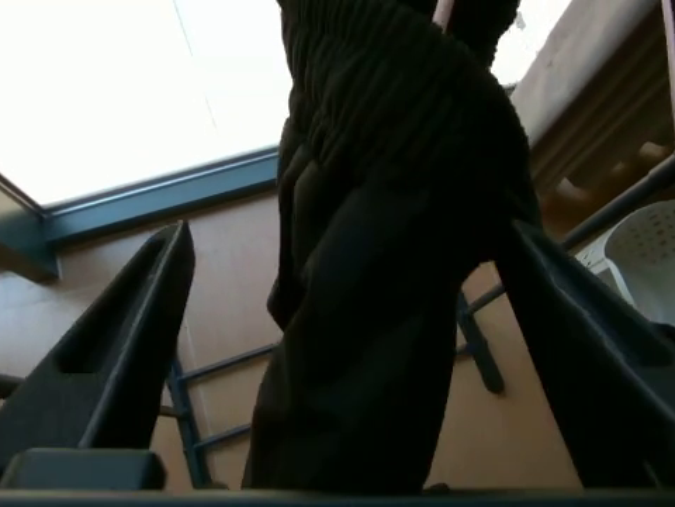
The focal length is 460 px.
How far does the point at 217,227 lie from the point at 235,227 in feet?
0.163

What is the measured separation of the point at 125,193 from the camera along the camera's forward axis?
1.212 metres

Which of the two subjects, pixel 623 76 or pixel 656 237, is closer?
pixel 623 76

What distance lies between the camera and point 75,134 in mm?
1068

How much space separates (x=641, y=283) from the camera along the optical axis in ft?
4.080

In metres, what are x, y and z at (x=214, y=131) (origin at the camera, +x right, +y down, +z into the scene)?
(-0.337, -0.333, 1.241)

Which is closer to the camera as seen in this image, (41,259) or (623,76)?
(623,76)

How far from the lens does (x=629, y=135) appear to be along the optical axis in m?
1.112

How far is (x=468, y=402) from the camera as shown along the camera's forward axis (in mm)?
1137

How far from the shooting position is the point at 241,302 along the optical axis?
1178 mm

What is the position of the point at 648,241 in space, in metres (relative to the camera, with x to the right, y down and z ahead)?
(0.761, -0.030, 1.161)

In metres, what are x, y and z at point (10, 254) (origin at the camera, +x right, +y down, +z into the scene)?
(-0.740, 0.001, 0.999)

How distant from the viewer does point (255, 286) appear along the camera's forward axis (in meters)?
1.194

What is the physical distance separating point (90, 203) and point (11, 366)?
17.77 inches

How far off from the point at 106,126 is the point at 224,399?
72.2 cm

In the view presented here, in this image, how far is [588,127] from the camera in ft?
3.369

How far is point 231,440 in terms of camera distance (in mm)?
1067

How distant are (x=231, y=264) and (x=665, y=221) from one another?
1043 millimetres

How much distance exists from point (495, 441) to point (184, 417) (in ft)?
2.407

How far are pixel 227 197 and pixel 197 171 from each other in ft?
0.359

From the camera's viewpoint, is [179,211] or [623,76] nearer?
[623,76]
